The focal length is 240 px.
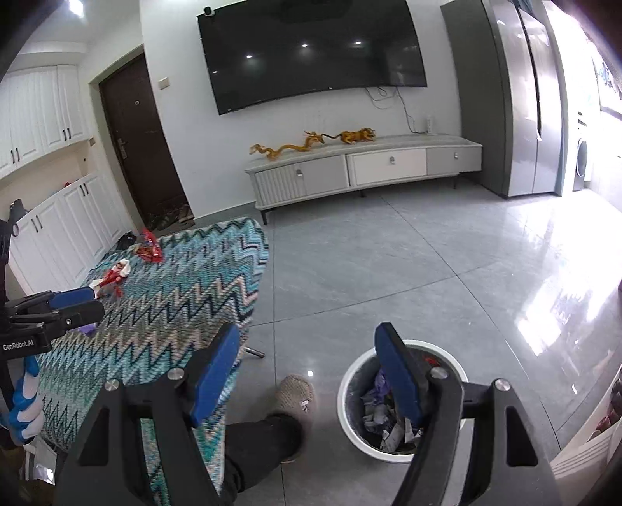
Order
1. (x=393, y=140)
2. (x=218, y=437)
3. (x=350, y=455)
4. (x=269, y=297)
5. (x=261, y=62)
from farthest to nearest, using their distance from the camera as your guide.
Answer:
(x=393, y=140) > (x=261, y=62) > (x=269, y=297) > (x=350, y=455) > (x=218, y=437)

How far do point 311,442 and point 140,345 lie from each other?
497 mm

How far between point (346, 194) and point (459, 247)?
989mm

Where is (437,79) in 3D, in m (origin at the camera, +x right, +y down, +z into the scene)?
(1.052, -1.481, 1.285)

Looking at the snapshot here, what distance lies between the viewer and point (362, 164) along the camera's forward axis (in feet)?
4.711

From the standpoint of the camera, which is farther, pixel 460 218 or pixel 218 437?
pixel 460 218

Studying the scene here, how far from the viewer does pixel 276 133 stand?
148.3 cm

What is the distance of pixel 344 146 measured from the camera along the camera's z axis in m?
1.420

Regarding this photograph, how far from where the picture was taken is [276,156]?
1.469 m

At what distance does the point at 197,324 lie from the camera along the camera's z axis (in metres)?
0.293

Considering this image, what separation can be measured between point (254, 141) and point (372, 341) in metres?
1.469

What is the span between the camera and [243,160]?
5.163 ft

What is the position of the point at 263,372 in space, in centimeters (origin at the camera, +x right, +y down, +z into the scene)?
(-14.6, 36.3, 72.0)

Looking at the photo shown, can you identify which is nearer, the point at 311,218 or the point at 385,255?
the point at 385,255

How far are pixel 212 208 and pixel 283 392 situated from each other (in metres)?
1.606

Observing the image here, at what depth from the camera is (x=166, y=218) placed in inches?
81.33

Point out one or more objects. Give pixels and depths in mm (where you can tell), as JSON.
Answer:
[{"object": "wall television", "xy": [311, 51]}, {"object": "TV cabinet", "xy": [362, 171], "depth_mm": 1464}]

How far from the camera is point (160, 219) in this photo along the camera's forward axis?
214.8 centimetres
